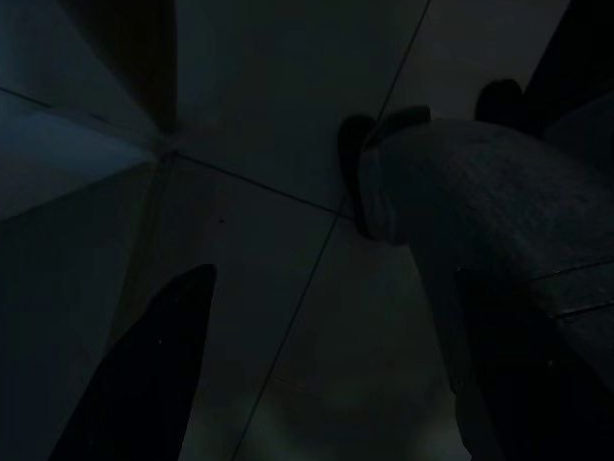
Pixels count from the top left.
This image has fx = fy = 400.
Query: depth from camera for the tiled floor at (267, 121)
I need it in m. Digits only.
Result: 0.56
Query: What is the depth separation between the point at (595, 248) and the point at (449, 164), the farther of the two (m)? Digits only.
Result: 0.07
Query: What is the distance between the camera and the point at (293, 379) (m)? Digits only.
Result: 0.68
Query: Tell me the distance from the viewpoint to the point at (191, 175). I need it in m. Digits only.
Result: 0.58
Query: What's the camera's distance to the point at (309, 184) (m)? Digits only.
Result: 0.60
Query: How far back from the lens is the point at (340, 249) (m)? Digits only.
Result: 0.62
